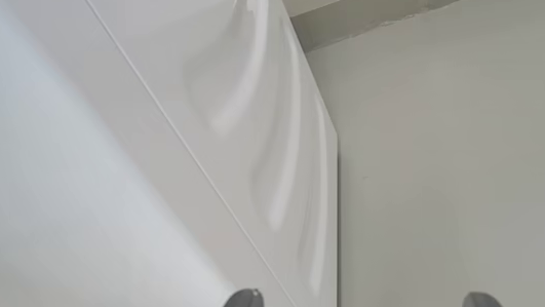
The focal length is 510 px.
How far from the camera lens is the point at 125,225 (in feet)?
0.91

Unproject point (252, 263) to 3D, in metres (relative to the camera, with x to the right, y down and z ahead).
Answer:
(-0.013, 0.074, 0.345)

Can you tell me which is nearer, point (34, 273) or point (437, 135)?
point (34, 273)

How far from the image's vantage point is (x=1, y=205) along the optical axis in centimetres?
27.8

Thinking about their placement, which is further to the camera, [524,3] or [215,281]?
[524,3]

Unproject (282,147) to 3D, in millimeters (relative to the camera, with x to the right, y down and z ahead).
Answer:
(10, -5, 472)

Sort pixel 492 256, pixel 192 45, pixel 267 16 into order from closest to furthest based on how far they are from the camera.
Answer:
pixel 192 45, pixel 492 256, pixel 267 16

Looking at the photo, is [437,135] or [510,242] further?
[437,135]

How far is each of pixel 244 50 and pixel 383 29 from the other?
0.57 metres

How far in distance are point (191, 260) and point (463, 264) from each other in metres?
0.30

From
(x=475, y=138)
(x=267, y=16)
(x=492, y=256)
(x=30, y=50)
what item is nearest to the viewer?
(x=30, y=50)

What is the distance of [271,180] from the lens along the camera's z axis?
422 mm

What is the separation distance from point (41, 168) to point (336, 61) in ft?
2.36

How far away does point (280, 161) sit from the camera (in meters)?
0.45

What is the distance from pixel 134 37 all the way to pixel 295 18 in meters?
0.69

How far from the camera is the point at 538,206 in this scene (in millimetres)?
491

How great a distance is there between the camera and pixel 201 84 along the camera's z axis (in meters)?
0.35

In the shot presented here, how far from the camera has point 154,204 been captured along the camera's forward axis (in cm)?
26.9

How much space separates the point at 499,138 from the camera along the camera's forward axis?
598mm

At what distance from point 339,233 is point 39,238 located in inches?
14.45

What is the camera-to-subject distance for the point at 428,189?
1.913ft

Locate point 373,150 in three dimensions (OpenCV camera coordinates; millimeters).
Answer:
(136, -5, 685)

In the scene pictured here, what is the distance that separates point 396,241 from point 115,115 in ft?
1.22
